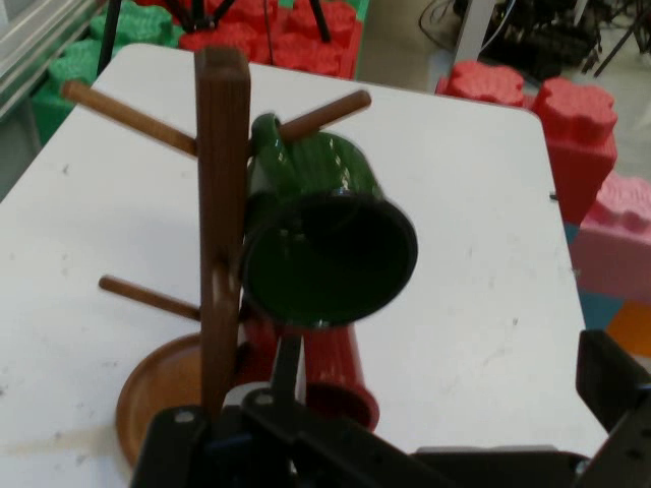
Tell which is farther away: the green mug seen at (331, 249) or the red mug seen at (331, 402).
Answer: the red mug
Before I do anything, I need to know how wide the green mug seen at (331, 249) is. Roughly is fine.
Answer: about 8cm
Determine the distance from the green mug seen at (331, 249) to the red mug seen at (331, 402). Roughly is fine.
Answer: about 15cm
